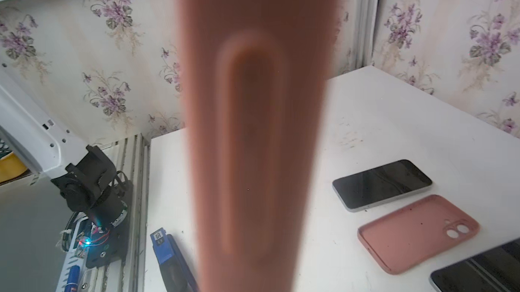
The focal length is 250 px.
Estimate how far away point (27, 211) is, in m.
0.599
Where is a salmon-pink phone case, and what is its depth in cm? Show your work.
Pixel: (413, 234)
Edges: (406, 206), (431, 256)
Size in the image = sqrt((431 - 406)**2 + (256 - 206)**2) = 56 px
Real size ~ 7.7 cm
Depth = focal length * real size / size in the image = 250 * 7.7 / 56 = 34.4 cm
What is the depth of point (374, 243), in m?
0.368
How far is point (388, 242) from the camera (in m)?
0.365
